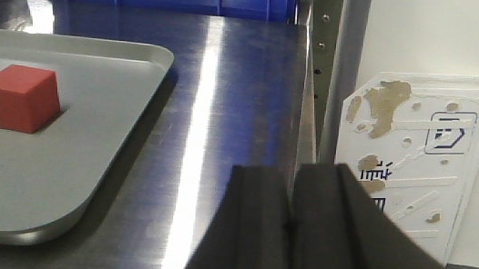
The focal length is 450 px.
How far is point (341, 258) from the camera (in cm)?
8.3
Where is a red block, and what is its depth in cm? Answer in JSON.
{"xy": [29, 104], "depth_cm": 32.2}
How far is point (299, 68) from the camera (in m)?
0.474
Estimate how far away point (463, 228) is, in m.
1.057
